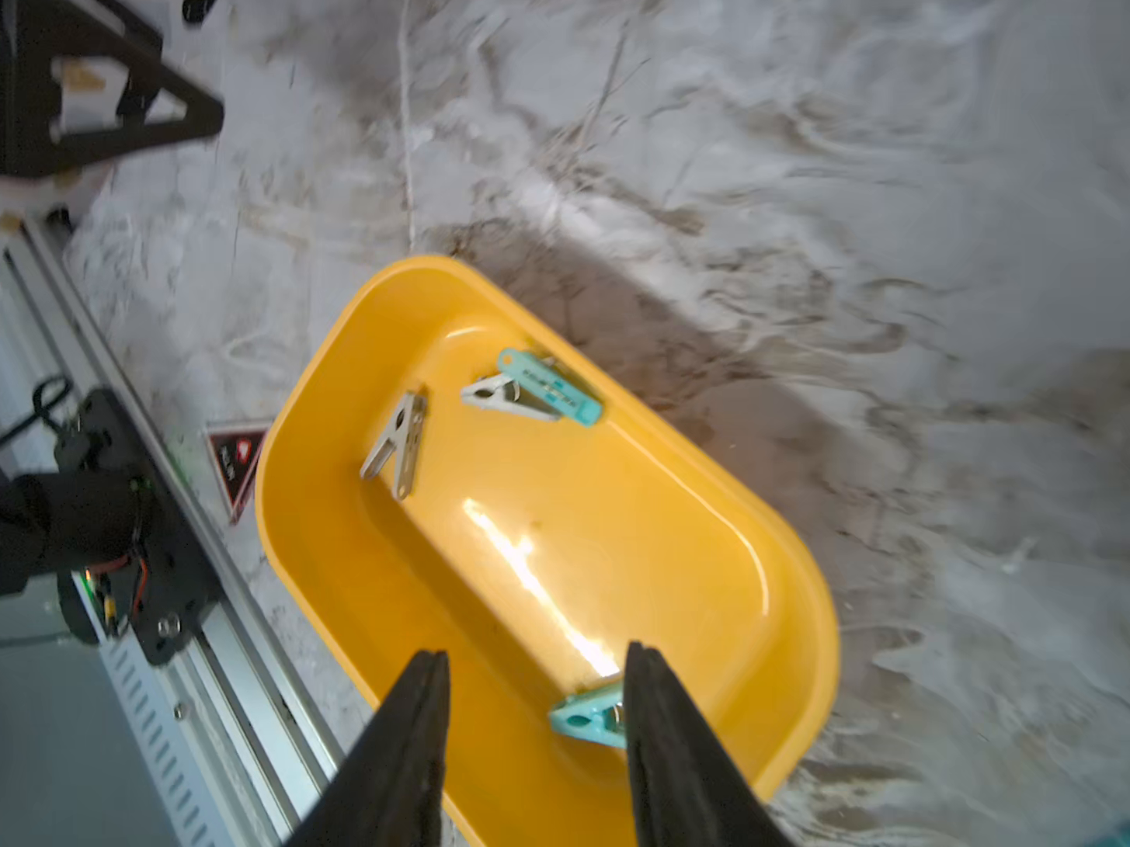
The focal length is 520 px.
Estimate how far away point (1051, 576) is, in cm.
19.8
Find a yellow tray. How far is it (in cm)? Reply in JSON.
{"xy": [567, 541], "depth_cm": 26.7}
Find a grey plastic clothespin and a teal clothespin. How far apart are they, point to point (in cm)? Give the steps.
Grey plastic clothespin: at (401, 434), depth ≈ 29.7 cm
Teal clothespin: at (520, 366), depth ≈ 27.4 cm
Difference in the image plane ≈ 7.7 cm
Depth difference = 29.7 - 27.4 = 2.3 cm
Straight-line distance = √(difference in the image plane² + depth difference²) = √(7.7² + 2.3²) = 8.0 cm
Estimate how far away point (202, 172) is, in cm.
40.7
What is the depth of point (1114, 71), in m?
0.210
